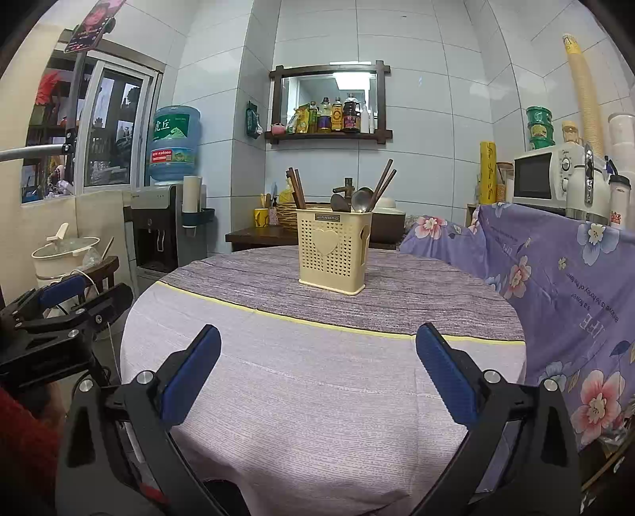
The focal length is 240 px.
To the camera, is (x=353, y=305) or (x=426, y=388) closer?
(x=426, y=388)

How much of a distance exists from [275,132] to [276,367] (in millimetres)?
1403

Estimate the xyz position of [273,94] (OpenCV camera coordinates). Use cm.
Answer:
(-29.6, -106.8, 133.8)

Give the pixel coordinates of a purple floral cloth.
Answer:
(555,270)

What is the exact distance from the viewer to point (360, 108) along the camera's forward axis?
3.977 feet

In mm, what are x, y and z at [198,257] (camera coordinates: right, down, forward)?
(-630, 6, 1177)

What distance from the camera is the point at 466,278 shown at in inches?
20.89

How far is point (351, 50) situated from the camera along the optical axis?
3.873 ft

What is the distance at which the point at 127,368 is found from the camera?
0.203 m

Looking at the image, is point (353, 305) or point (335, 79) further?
point (335, 79)

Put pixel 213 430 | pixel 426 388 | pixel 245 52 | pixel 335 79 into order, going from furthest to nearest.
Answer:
1. pixel 335 79
2. pixel 245 52
3. pixel 426 388
4. pixel 213 430

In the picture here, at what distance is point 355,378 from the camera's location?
23.6 centimetres

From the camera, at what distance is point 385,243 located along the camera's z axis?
0.984 metres

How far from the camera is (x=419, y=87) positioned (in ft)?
3.809

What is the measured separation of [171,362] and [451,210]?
1542 mm

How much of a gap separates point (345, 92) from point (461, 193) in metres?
0.953

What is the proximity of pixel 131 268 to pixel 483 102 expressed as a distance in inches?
91.62

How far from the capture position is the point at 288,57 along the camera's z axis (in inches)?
49.97
